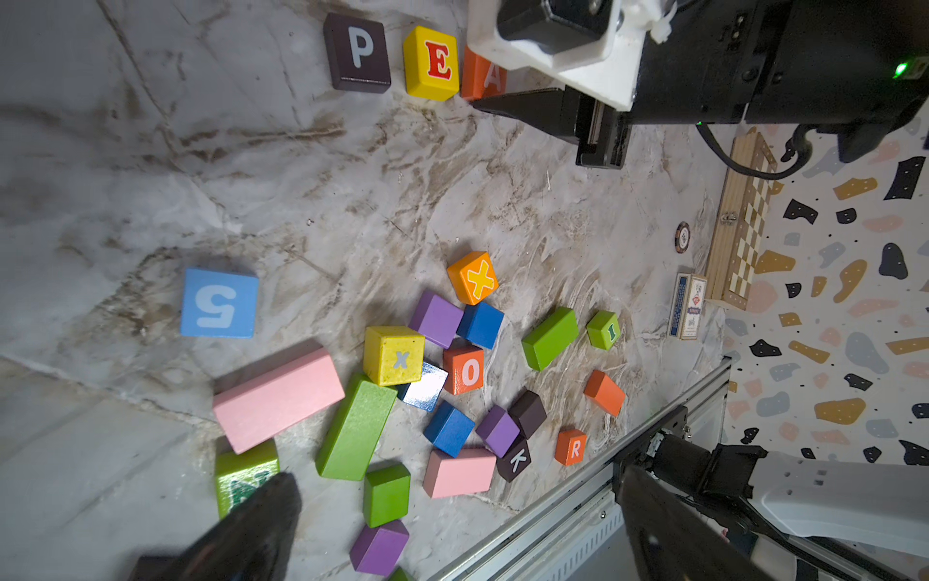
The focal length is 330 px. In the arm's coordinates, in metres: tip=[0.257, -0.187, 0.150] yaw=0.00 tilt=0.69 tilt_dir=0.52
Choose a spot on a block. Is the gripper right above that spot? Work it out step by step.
Block: pixel (220, 295)
Spot straight below the gripper: (338, 364)
Offset right in the image ≈ -0.053 m
Offset up in the image ≈ 0.044 m
Image right, in the arm's axes = (cos(yaw), sin(yaw)) = (cos(0.00), sin(0.00)) = (1.000, 0.000)
Image up, in the arm's axes = (-sin(yaw), cos(yaw)) = (0.000, 1.000)
Move = offset right × image right + offset up × image up = -0.053 × (1.000, 0.000) + 0.044 × (0.000, 1.000) = (-0.053, 0.044) m
New position = tip + move = (0.257, -0.187) + (-0.053, 0.044) = (0.204, -0.143) m
Length of the move = √((-0.053)² + 0.044²) = 0.069 m
Lined up (within 0.02 m)? 0.069 ≥ 0.02, so no
